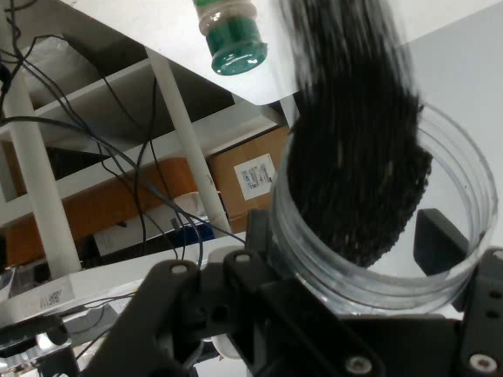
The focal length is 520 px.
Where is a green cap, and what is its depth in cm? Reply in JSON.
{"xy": [235, 45], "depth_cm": 31.8}
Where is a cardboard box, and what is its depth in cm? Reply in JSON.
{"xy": [248, 173], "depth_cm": 133.0}
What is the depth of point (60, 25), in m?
1.320
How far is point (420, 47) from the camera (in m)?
0.977
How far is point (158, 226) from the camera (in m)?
1.198
